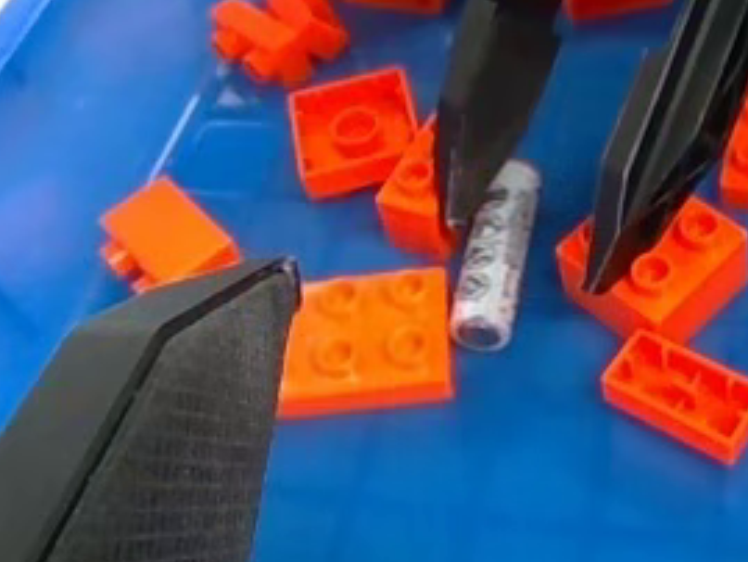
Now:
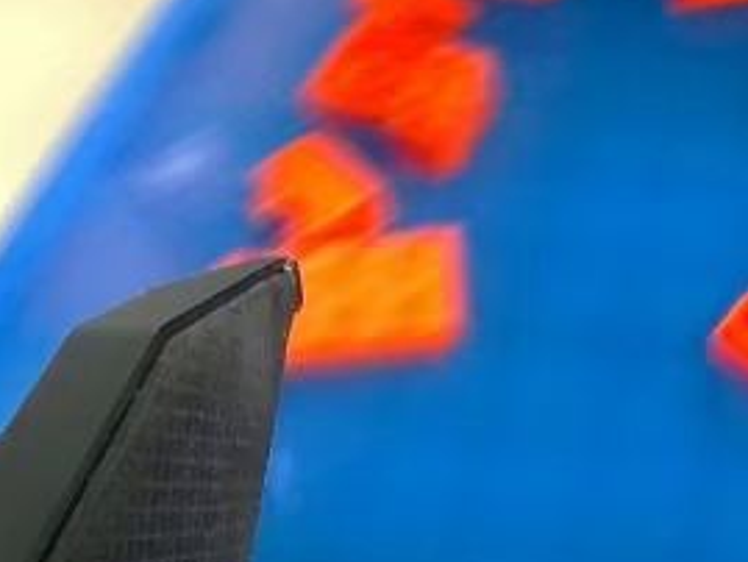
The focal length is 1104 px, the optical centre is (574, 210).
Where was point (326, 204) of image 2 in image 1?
[180, 256]
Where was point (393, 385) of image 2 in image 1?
hidden
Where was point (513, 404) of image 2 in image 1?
[379, 475]
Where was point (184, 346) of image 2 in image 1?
on the gripper
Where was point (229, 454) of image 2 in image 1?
on the gripper
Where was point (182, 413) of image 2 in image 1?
on the gripper
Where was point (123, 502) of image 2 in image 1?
on the gripper
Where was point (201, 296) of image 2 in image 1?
on the gripper
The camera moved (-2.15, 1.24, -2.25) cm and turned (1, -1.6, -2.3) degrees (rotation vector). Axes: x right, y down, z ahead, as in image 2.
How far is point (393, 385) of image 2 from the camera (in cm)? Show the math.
Match in image 1: hidden, so can't triangulate
Estimated depth ~ 24.7 cm
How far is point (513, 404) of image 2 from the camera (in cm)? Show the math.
Match in image 1: (379, 475)
Lens distortion: small
Without the rotation = (379, 475) rotated by (-1, 1.6, 2.3) degrees = (399, 487)
Disparity in x = 399 - 513 = -114 px
Pixels from centre = 399 - 574 = -175 px
Depth = (focal length * move right - pixels from centre * move ahead) / disparity = (1104 * (-2.15) - (-175) * (-2.25)) / (-114) = (-2373.6 - 393.75) / (-114) = -2767.35 / (-114) = 24.3 cm
